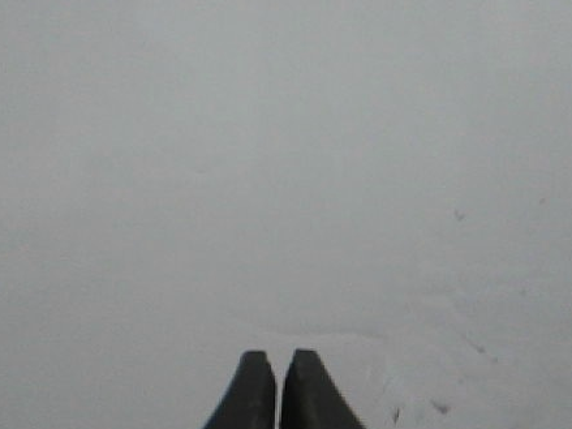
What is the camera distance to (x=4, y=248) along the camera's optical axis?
0.253 m

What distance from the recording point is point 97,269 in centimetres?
25.3

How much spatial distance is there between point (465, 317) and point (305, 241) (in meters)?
0.069

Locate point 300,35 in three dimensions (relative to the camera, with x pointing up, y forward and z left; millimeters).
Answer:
(69, 249, -6)

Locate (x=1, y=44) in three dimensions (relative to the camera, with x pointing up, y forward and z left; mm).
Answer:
(66, 250, 110)

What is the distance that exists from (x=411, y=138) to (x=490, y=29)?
5.0 cm

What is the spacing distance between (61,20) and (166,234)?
9.2cm

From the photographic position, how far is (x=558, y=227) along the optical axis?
248 mm

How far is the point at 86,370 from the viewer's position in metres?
0.256

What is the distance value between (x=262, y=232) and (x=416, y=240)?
0.060 metres

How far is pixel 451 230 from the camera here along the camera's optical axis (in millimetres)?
251

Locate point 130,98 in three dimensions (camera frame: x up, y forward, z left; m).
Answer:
(0.045, 0.250, 0.060)

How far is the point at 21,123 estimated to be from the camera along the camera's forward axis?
250 mm

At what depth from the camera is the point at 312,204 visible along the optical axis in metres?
0.252

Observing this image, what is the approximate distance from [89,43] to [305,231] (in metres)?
0.111

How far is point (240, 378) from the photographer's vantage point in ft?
0.325

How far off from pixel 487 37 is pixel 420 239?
0.081 meters

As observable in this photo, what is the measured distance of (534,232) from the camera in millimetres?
249
